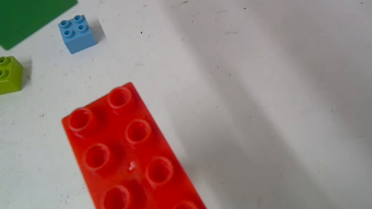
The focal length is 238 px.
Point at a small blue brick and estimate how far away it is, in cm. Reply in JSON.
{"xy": [77, 33], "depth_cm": 27.3}
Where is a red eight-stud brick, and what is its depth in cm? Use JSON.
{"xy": [135, 175], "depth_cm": 8.3}
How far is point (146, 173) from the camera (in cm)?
8.1
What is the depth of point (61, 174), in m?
0.217
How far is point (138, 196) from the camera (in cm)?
8.0
